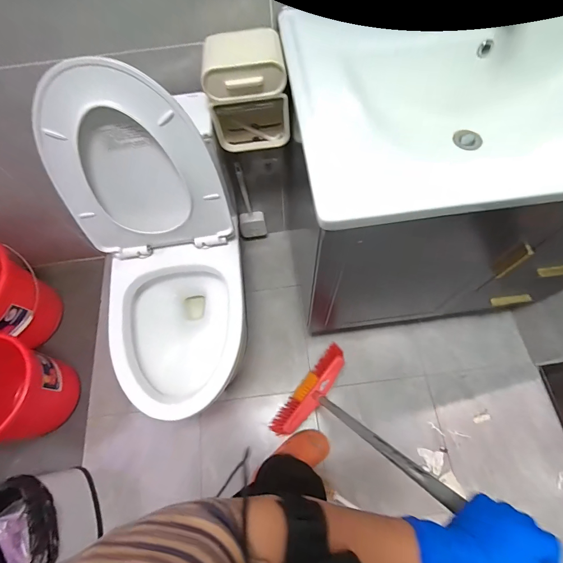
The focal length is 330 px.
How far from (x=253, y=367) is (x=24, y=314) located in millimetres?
789

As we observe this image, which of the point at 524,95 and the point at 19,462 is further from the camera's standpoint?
the point at 19,462

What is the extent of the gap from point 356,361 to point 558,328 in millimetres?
645

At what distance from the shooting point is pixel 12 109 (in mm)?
952

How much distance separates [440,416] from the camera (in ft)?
3.622

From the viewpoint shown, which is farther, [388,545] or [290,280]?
[290,280]

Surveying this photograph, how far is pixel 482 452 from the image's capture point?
1.049 m

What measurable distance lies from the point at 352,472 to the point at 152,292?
0.874 metres

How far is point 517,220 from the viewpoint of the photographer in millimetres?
877

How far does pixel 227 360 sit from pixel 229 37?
71.6 centimetres

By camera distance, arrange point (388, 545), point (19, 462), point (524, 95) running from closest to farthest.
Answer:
point (388, 545) < point (524, 95) < point (19, 462)

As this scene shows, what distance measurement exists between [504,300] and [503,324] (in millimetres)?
256

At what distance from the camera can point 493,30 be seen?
0.635 m

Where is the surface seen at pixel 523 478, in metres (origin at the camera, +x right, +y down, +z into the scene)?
(0.744, 0.605, 1.009)

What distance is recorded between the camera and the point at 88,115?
633 millimetres

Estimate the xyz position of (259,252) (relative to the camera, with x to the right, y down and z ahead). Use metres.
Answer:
(-0.094, -0.122, 1.387)

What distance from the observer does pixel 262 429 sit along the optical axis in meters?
1.094

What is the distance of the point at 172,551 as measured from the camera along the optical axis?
199 millimetres

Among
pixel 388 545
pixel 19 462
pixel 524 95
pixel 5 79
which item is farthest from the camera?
pixel 19 462

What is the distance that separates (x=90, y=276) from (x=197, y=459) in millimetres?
867

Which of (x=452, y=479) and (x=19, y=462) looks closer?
(x=452, y=479)

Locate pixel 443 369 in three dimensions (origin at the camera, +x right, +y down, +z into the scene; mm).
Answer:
(565, 309, 1146)

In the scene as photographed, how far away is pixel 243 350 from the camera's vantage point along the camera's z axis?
1225 millimetres
